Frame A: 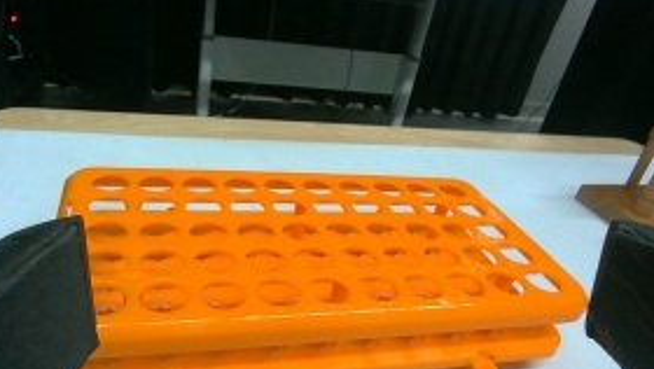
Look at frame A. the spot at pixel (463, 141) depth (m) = 0.616
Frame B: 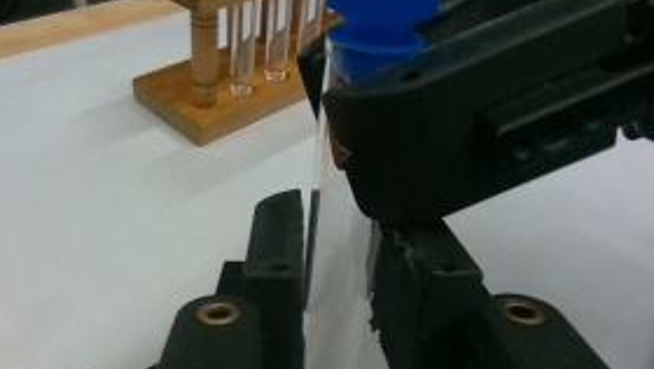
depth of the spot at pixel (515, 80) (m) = 0.068
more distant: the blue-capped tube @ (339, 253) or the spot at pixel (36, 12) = spot at pixel (36, 12)
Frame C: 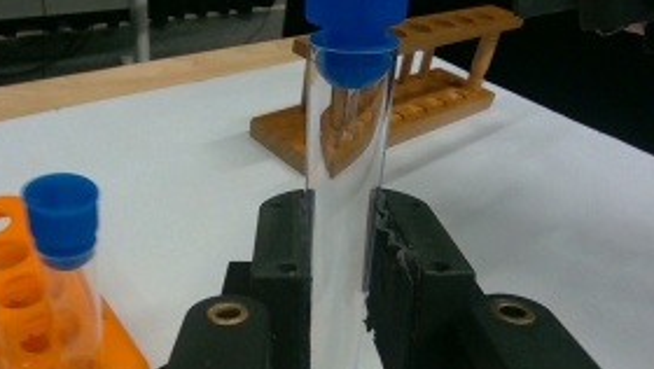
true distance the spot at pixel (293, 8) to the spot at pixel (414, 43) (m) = 1.275
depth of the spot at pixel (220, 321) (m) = 0.068
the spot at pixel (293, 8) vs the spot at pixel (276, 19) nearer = spot at pixel (293, 8)
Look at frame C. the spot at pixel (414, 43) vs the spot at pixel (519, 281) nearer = spot at pixel (519, 281)
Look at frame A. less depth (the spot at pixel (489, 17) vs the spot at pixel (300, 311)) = spot at pixel (300, 311)
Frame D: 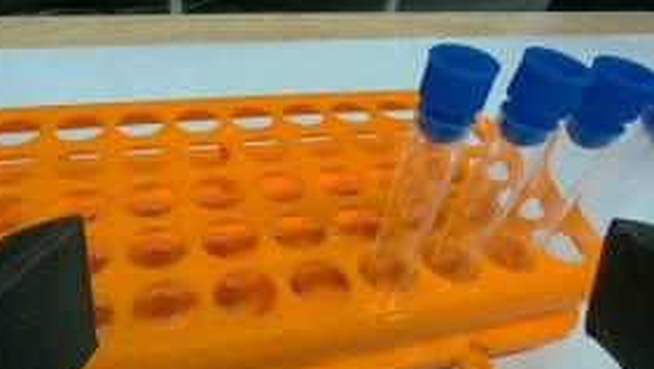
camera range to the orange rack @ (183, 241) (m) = 0.155
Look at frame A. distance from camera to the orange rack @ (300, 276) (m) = 0.217
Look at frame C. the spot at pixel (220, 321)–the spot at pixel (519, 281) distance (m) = 0.264
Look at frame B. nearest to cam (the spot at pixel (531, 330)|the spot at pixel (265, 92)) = spot at pixel (531, 330)
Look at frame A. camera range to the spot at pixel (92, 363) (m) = 0.181
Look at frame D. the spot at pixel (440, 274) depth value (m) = 0.162
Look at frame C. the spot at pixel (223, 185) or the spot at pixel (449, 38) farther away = spot at pixel (449, 38)
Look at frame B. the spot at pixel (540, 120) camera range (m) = 0.067
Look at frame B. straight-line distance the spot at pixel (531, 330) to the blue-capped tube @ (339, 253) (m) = 0.030
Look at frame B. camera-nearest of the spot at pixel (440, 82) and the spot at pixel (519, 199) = spot at pixel (440, 82)
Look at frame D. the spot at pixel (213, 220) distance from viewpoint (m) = 0.163
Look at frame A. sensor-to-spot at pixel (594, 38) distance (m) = 1.515
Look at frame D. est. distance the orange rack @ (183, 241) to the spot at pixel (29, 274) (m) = 0.090
